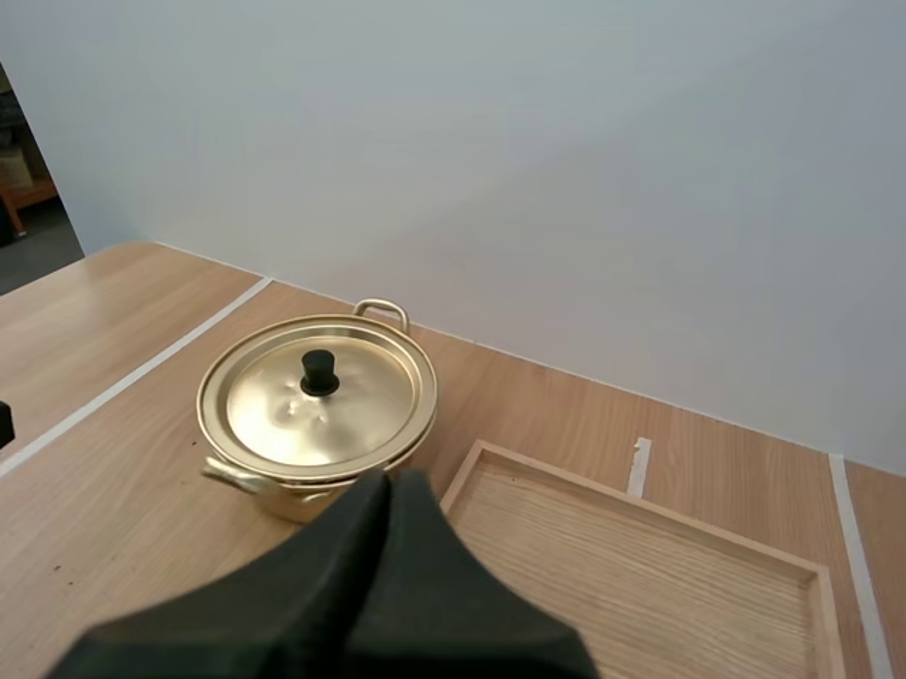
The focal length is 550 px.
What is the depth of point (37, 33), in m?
0.575
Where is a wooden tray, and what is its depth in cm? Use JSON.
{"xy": [668, 594], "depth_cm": 36.2}
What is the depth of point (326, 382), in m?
0.388
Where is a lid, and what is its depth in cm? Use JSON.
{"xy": [316, 399], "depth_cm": 38.5}
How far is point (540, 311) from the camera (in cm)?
53.1
